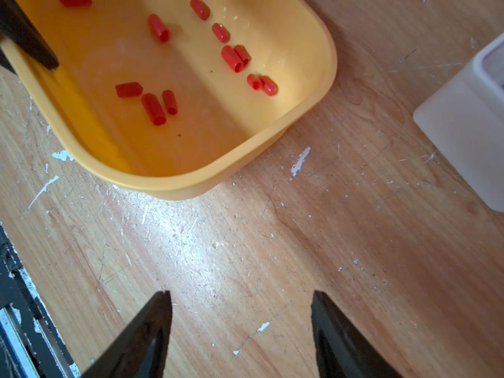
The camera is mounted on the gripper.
* **EE-frame delta to the small white bin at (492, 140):** Right 14.4 cm, up 5.4 cm, forward 6.0 cm
